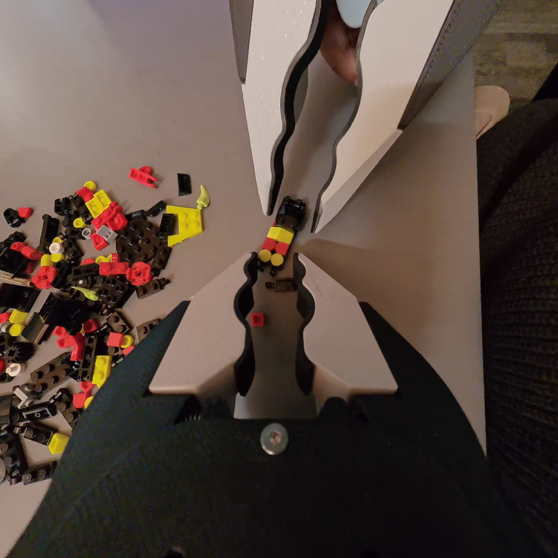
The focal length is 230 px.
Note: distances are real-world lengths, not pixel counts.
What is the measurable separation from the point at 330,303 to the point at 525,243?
0.385 ft

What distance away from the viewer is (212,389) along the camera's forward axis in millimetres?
64

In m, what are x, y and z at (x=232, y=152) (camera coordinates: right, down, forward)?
(-0.035, -0.096, 0.178)

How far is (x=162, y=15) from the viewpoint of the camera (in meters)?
0.22

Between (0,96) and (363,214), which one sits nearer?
(363,214)

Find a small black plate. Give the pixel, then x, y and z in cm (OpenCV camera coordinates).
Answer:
(282, 284), at (0.2, 0.4, 14.8)

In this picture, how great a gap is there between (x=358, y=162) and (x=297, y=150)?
82 mm

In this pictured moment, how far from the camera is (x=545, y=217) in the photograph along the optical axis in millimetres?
122

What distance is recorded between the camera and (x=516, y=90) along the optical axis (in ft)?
3.31

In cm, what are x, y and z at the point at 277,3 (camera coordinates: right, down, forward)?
(-0.1, -10.3, 8.7)

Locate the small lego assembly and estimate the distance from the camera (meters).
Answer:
[280, 234], 0.148 meters

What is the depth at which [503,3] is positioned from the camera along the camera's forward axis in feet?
3.70

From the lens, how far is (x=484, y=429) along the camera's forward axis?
0.414 feet

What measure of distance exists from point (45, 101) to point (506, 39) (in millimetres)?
1797

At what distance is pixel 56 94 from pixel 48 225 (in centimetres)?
13.2

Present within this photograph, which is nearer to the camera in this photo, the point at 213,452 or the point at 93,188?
the point at 213,452

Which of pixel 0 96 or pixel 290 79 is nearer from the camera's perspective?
pixel 290 79

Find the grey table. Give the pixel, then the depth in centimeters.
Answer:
(90, 90), 20.1 centimeters

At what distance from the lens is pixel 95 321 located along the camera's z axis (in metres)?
0.15

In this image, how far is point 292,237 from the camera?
6.06 inches
